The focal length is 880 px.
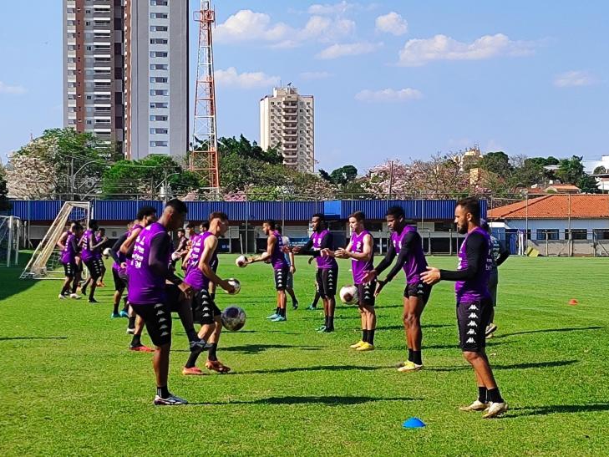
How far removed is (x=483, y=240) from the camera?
8686 millimetres

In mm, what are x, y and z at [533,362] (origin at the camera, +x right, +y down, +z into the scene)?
(3257, 1902, 12508)

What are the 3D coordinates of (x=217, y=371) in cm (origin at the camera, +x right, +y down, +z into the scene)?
(-114, 187, 1146)

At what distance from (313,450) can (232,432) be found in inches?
37.9

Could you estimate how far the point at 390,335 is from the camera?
15.7m

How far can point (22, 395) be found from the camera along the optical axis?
32.0 feet

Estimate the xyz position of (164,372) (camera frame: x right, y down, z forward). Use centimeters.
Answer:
(-146, 151, 917)

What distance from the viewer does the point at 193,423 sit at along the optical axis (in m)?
8.33

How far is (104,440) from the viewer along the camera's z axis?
25.1ft

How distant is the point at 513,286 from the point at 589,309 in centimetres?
945

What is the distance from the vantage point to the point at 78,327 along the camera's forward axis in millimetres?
17120

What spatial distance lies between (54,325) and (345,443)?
11.0m

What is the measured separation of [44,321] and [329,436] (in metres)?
11.7

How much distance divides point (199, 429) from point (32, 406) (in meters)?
2.13

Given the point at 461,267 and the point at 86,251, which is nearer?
the point at 461,267

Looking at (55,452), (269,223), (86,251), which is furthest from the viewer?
(86,251)

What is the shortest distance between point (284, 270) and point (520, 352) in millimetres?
6977

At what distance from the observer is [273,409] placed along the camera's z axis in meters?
9.01

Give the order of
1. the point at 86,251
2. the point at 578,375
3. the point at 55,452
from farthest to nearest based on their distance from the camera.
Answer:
the point at 86,251 > the point at 578,375 > the point at 55,452

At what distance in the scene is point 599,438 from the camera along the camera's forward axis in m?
7.88

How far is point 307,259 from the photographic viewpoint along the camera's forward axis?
6238 centimetres

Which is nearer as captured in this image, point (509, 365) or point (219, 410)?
point (219, 410)

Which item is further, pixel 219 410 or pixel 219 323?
pixel 219 323
